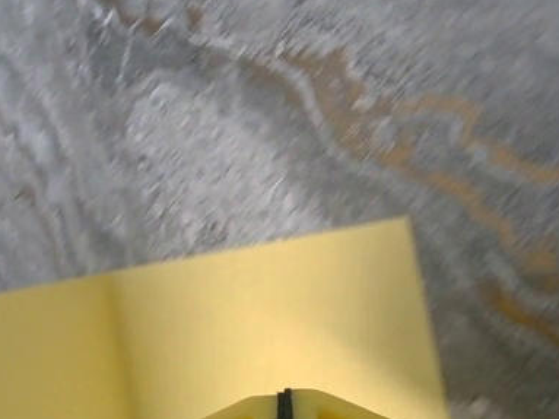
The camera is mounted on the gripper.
What's the depth of the surface at (140, 266) in this frame? [meters] Just the number.

0.148

Tell me the distance from the camera to the surface at (526, 143). [meters] Just the number.

0.085

Estimate the camera's range to the surface at (555, 413). [meters] Just the number.

0.086

How far back from the lens is the surface at (531, 349)? [meters] Just the number.

0.087

